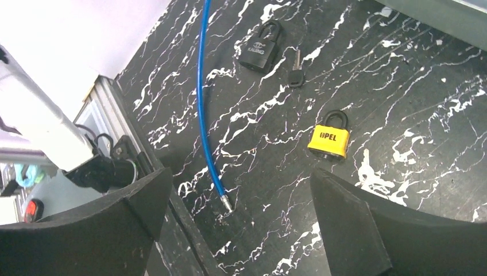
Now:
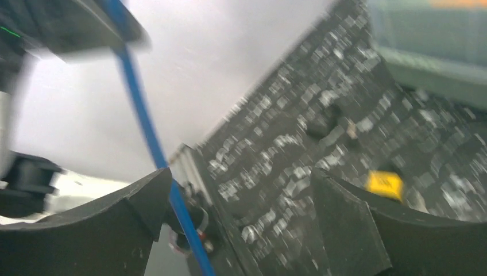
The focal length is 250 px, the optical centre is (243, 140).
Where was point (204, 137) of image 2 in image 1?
[123, 64]
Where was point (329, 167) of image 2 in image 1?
[267, 107]
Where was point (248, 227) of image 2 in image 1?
[181, 179]
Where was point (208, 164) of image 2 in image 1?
[130, 101]
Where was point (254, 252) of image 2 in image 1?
[189, 206]
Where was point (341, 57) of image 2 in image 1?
out of view
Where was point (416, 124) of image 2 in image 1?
[370, 50]
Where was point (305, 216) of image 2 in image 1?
[240, 167]
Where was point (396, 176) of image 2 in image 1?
[340, 125]
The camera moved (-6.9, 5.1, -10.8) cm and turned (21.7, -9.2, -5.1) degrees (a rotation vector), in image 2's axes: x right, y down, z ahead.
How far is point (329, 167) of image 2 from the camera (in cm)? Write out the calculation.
Same point in image 1: (267, 107)
Lens distortion: small
Without the rotation = (267, 107) rotated by (-21.7, 9.2, 5.1) degrees = (309, 208)
Disparity in y = 208 - 167 = 41 px
Pixels from centre = 208 - 140 = 68 px
Depth = (focal length * move down - pixels from centre * move ahead) / disparity = (250 * 5.1 - 68 * (-10.8)) / 41 = (1275 - (-734.4)) / 41 = 2009.4 / 41 = 49.0 cm
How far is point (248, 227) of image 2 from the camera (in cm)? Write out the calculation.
Same point in image 1: (181, 179)
Lens distortion: small
Without the rotation = (181, 179) rotated by (-21.7, 9.2, 5.1) degrees = (209, 280)
Disparity in y = 280 - 227 = 53 px
Pixels from centre = 280 - 140 = 140 px
Depth = (focal length * move down - pixels from centre * move ahead) / disparity = (250 * 5.1 - 140 * (-10.8)) / 53 = (1275 - (-1512)) / 53 = 2787 / 53 = 52.6 cm
